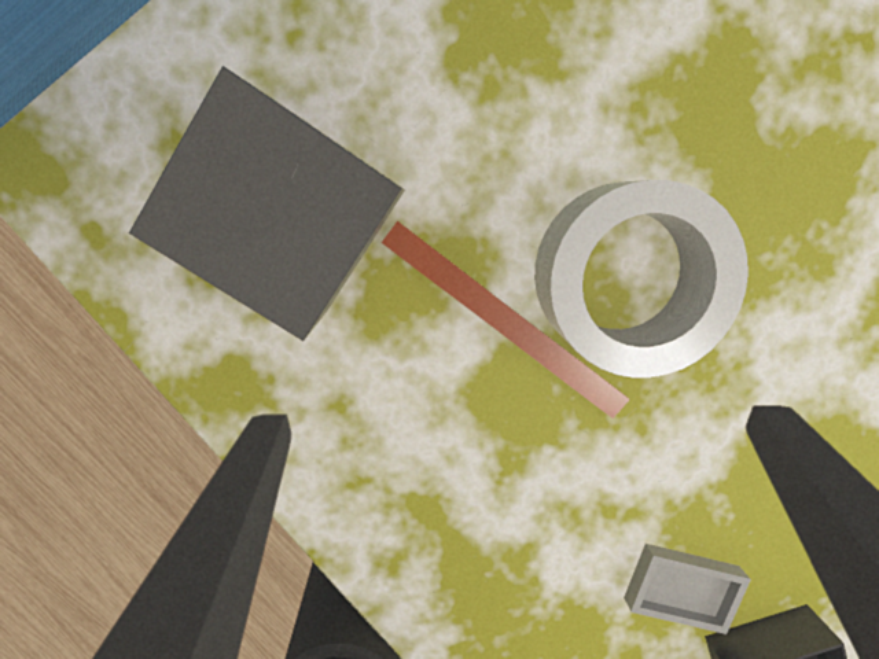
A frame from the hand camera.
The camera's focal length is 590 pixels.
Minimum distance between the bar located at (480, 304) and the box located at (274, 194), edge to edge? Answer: 0.5 cm
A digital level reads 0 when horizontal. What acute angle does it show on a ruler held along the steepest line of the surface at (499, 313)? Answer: 0 degrees
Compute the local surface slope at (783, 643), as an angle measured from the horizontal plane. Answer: 90 degrees
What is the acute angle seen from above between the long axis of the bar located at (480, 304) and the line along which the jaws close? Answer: 39 degrees
